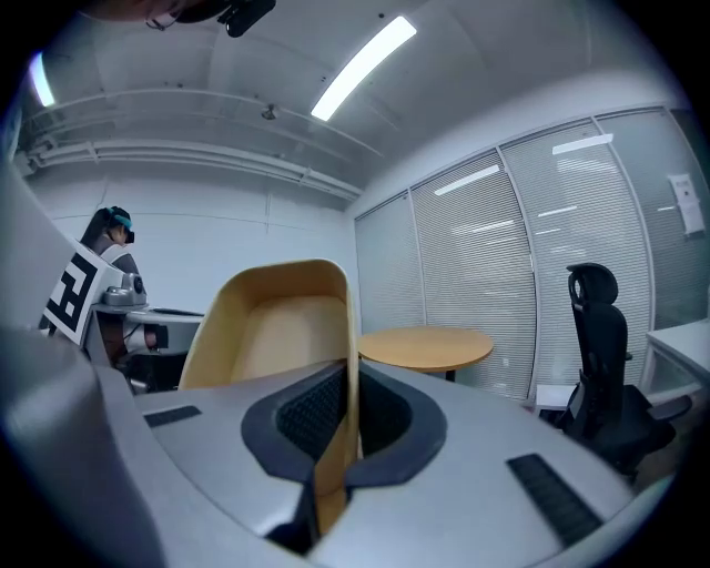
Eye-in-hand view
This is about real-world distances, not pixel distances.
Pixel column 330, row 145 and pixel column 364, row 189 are 92 centimeters apart.
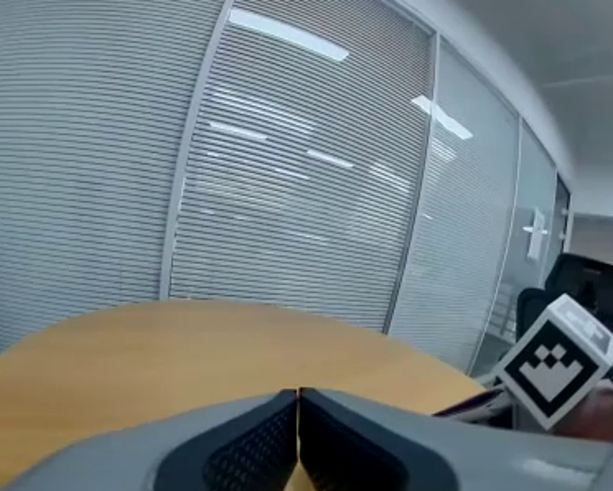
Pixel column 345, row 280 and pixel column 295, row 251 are 29 centimeters apart.
